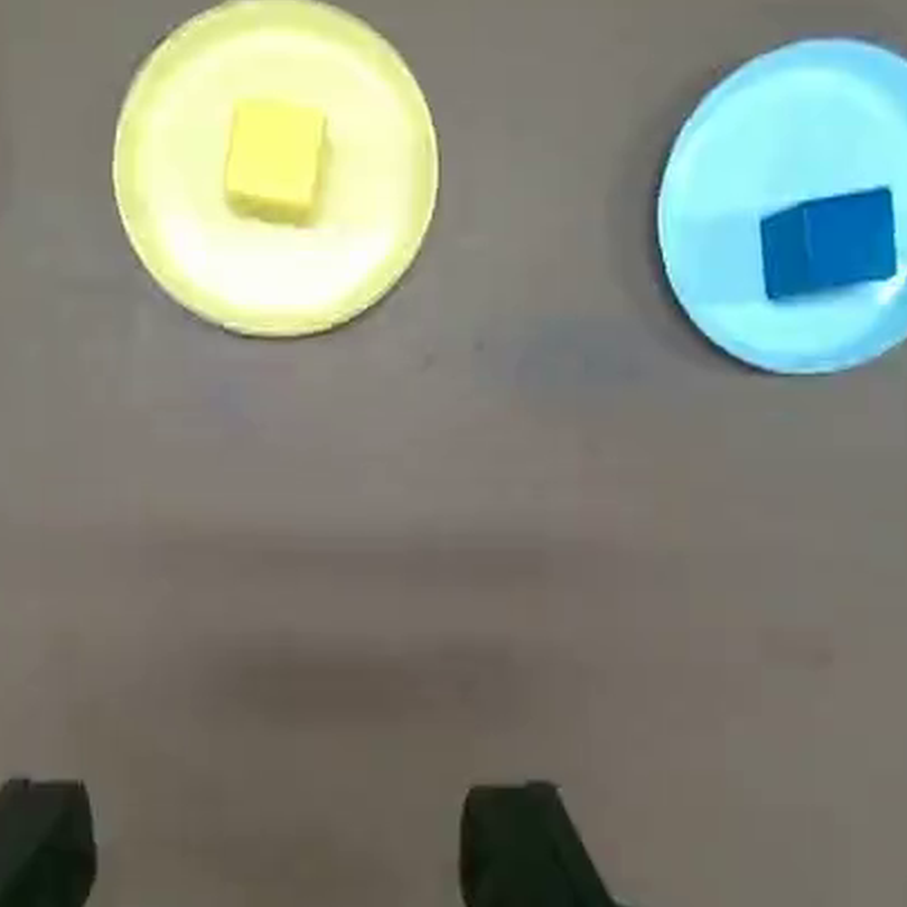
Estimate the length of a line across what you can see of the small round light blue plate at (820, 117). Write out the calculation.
Real size: about 18.6 cm
Edge pixels: (817, 41), (817, 370)
Size in the image = 370 - 41 = 329 px
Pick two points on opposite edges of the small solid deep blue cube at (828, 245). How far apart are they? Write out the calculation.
Real size: about 4.9 cm
Edge pixels: (821, 200), (836, 288)
Size in the image = sqrt((836 - 821)^2 + (288 - 200)^2) = 89 px
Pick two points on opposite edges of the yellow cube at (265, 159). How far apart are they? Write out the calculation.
Real size: about 4.7 cm
Edge pixels: (229, 155), (318, 167)
Size in the image = sqrt((318 - 229)^2 + (167 - 155)^2) = 90 px
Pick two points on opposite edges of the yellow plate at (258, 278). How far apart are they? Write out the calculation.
Real size: about 18.5 cm
Edge pixels: (113, 166), (437, 166)
Size in the image = 437 - 113 = 324 px
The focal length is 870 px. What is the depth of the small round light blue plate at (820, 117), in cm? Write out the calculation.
Depth = focal length * real size / size in the image = 870 * 18.6 / 329 = 49.2 cm
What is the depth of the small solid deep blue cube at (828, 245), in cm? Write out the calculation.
Depth = focal length * real size / size in the image = 870 * 4.9 / 89 = 47.9 cm
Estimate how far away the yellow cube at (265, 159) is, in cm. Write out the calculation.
Depth = focal length * real size / size in the image = 870 * 4.7 / 90 = 45.4 cm
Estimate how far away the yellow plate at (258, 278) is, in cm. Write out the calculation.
Depth = focal length * real size / size in the image = 870 * 18.5 / 324 = 49.7 cm
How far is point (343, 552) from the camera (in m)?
0.54
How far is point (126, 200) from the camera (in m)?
0.49
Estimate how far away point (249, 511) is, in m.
0.54
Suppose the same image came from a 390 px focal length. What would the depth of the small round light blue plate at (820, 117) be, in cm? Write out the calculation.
Depth = focal length * real size / size in the image = 390 * 18.6 / 329 = 22.0 cm
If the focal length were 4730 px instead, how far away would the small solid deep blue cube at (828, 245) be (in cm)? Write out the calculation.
Depth = focal length * real size / size in the image = 4730 * 4.9 / 89 = 260.4 cm
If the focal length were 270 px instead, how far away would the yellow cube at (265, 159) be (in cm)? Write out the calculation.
Depth = focal length * real size / size in the image = 270 * 4.7 / 90 = 14.1 cm
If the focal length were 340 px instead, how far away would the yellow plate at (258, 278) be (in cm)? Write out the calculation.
Depth = focal length * real size / size in the image = 340 * 18.5 / 324 = 19.4 cm
